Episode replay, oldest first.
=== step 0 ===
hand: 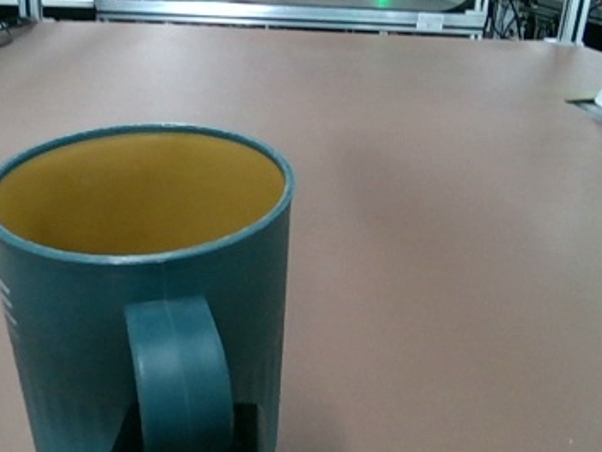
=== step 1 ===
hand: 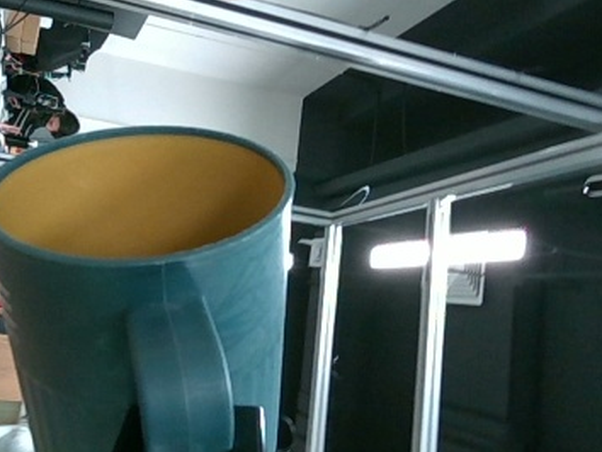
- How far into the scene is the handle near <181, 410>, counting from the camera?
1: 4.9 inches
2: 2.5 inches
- 1
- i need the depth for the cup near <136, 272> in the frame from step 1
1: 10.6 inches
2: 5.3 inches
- 2
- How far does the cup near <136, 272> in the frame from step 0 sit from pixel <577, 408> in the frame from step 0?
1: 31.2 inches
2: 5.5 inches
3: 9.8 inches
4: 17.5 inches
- 3
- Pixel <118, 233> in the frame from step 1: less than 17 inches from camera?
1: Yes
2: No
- 1
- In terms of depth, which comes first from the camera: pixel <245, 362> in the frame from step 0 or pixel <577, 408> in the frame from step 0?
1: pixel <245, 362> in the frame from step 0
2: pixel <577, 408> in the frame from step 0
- 1
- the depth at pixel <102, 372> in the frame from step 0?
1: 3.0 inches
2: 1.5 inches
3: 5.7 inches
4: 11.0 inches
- 3
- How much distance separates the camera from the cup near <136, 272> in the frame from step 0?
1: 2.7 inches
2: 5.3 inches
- 2
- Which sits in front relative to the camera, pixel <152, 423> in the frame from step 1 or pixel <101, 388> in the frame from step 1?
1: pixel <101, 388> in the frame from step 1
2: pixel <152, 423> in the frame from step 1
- 2
